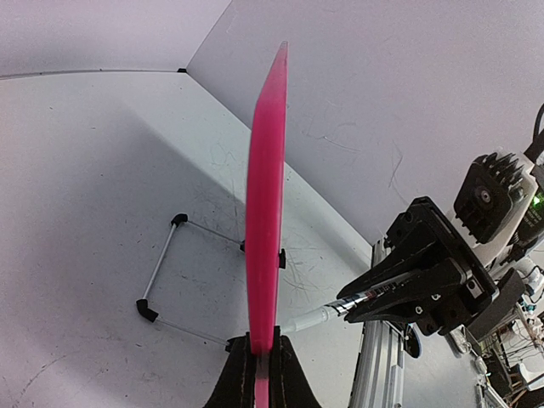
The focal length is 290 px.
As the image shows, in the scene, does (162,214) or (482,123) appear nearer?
(162,214)

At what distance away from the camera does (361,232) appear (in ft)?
2.46

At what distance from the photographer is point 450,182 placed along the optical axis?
622mm

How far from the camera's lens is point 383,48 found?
1.966ft

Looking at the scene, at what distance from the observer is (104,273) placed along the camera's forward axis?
25.5 centimetres

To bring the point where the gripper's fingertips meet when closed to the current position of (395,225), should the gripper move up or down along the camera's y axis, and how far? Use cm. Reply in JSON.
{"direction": "up", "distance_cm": 2.9}

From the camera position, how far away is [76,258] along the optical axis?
242 millimetres

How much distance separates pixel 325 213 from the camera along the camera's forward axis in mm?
684

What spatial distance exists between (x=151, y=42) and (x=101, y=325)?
640 millimetres

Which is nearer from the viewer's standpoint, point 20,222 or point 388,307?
point 388,307

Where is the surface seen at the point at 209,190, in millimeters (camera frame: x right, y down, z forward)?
(-89, -13, 461)

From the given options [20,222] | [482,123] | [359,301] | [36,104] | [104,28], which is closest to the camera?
[359,301]

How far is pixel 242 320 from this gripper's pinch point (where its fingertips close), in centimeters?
25.2

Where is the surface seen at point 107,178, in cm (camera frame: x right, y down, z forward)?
(-20.4, -2.6, 33.8)

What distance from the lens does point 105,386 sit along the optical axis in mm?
182

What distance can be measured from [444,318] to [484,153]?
0.59 metres

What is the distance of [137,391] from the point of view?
0.640 ft

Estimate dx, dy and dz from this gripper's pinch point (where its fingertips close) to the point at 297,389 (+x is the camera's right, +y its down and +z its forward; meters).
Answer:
(0.008, -0.004, -0.032)

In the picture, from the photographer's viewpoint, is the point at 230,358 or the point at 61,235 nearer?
the point at 230,358

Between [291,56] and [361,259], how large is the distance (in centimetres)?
54.0

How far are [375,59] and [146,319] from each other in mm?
702

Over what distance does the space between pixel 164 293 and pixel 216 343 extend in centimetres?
7.7

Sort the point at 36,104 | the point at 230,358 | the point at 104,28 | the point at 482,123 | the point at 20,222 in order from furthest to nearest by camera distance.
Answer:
the point at 482,123
the point at 104,28
the point at 36,104
the point at 20,222
the point at 230,358

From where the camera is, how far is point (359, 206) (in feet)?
2.40

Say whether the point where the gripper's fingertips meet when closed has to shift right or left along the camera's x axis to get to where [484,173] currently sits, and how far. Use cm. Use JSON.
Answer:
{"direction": "right", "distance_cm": 12.2}

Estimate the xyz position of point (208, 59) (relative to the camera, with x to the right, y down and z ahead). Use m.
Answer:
(-0.166, -0.415, 0.783)

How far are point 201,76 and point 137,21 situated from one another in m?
0.31
